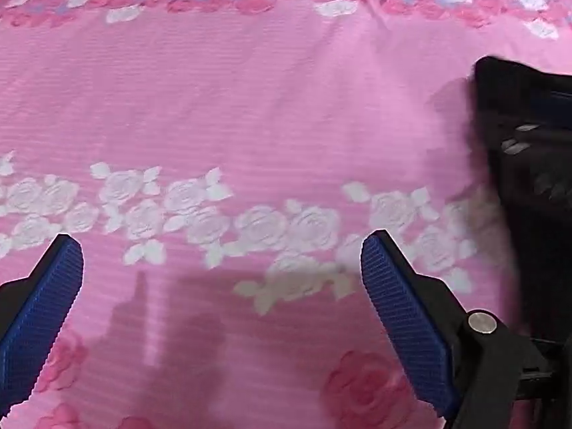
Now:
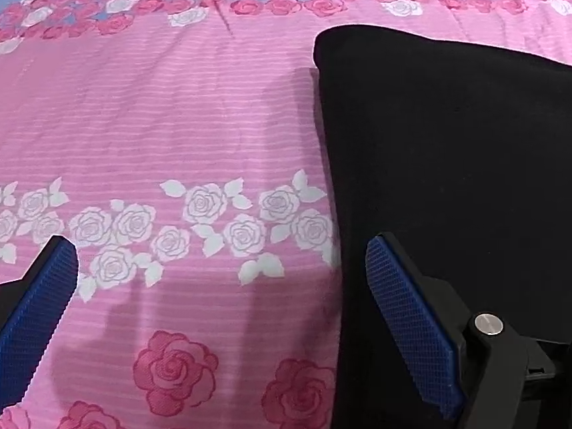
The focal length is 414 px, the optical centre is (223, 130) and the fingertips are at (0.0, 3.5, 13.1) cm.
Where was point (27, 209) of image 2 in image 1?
[176, 201]
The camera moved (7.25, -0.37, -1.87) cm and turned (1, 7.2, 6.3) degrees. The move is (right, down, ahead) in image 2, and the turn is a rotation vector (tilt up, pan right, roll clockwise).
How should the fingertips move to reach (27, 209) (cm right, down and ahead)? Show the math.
Same point in image 1: (176, 201)
Lens distortion: too large to triangulate
Depth by eye ~ 22.6 cm
Right of the camera ~ -11.8 cm
Down from the camera ~ 4.8 cm
Offset = (right, down, depth) - fingertips = (-11.8, 4.8, 22.6) - (0.0, 3.5, 13.1) = (-11.8, 1.3, 9.5) cm
Would closing now pinch that exact spot? no
